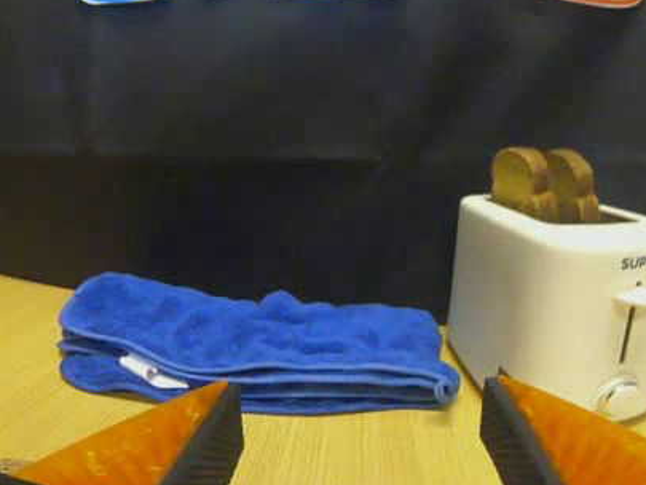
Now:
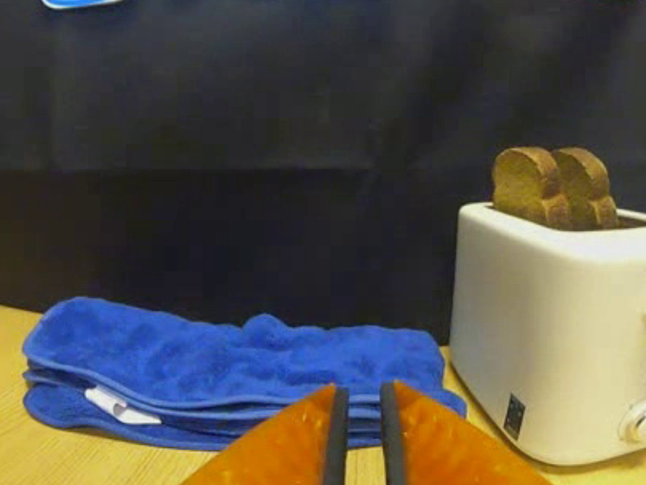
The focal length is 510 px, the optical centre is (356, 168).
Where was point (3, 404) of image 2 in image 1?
[42, 371]
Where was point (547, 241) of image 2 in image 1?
[537, 232]
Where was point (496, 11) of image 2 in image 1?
[502, 19]
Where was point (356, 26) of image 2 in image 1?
[372, 30]
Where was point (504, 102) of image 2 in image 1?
[505, 104]
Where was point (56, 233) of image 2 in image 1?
[85, 214]
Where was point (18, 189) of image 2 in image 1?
[49, 172]
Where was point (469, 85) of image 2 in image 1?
[474, 88]
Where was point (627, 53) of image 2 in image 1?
[623, 62]
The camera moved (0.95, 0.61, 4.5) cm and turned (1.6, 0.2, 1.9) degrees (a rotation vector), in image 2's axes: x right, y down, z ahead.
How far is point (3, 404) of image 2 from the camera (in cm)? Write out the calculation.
Same point in image 1: (42, 371)
Lens distortion: too large to triangulate
Depth ≈ 27.4 cm
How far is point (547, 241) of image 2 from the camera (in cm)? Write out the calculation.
Same point in image 1: (537, 232)
Lens distortion: too large to triangulate
Depth ≈ 26.7 cm
